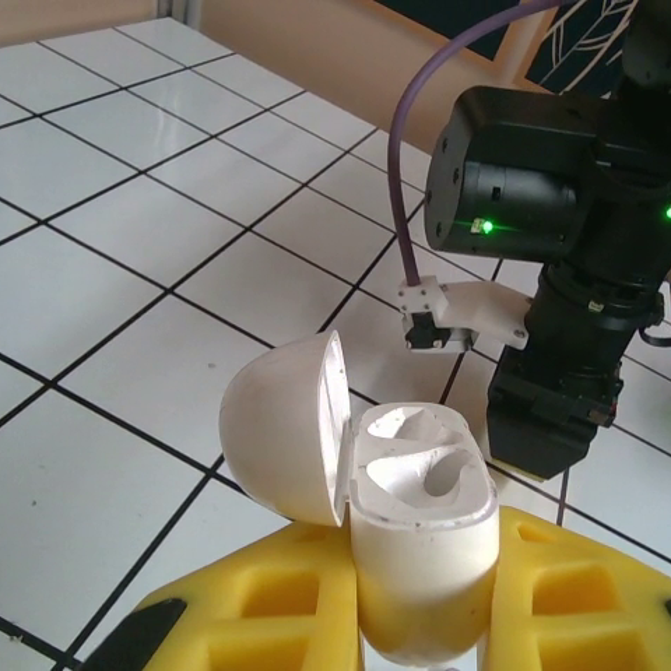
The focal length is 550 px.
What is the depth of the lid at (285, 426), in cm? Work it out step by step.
True size ~ 2.3 cm
Edge pixels: (279, 349), (293, 517)
Size in the image = sqrt((293 - 279)**2 + (517 - 349)**2) = 169 px
Depth = focal length * true size / size in the image = 550 * 2.3 / 169 = 7.5 cm
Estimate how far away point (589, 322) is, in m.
0.276
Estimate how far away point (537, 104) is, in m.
0.231
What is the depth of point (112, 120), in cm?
48.6
